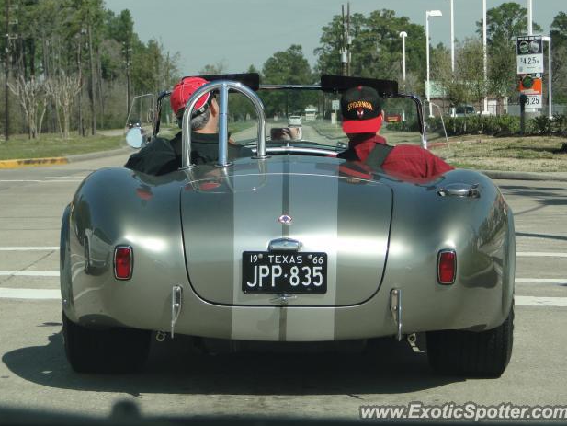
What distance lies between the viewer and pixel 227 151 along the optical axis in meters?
5.35

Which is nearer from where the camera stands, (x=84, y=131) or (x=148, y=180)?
(x=148, y=180)

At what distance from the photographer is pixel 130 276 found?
4.34m

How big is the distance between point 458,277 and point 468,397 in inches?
24.8

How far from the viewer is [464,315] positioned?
14.4 feet

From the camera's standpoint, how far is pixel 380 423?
4.16 metres

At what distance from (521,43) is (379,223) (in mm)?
29066

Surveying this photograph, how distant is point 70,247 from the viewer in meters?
4.68

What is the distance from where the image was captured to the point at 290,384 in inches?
194

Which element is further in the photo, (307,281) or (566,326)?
(566,326)

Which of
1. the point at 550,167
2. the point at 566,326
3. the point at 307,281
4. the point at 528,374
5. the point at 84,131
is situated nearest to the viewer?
the point at 307,281

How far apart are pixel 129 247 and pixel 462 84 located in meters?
44.8

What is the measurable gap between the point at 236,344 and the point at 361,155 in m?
1.40

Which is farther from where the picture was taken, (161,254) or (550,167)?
(550,167)

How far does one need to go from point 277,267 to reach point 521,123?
3337cm

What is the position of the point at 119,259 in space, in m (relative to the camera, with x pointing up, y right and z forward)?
(-0.20, -0.71, 4.36)

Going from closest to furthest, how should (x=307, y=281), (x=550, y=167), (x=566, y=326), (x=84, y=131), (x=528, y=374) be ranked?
(x=307, y=281) → (x=528, y=374) → (x=566, y=326) → (x=550, y=167) → (x=84, y=131)

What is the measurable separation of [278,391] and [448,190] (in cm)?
123

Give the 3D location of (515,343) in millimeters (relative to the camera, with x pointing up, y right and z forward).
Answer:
(-768, 1363, 5930)

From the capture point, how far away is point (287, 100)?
673 centimetres

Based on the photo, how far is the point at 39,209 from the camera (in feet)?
50.0

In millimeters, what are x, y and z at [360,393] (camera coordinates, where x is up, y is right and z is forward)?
(-843, 361, 4719)

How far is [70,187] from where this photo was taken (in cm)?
1983
